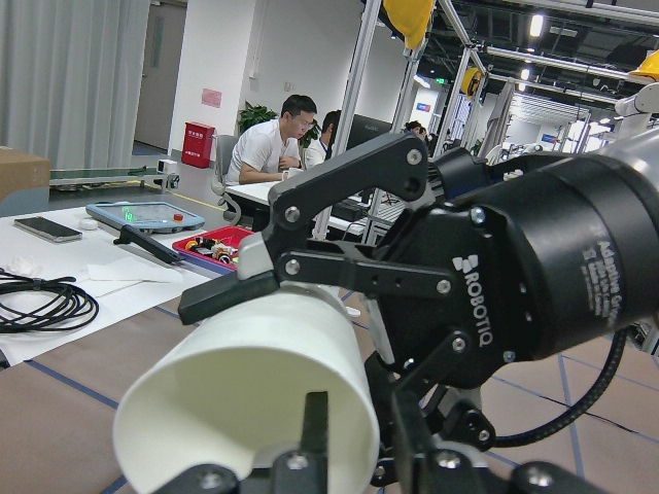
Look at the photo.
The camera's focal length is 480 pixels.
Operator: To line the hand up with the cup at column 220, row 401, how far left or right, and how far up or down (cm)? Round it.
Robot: left by 5cm / up by 1cm
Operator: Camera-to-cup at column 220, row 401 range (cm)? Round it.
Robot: 16cm
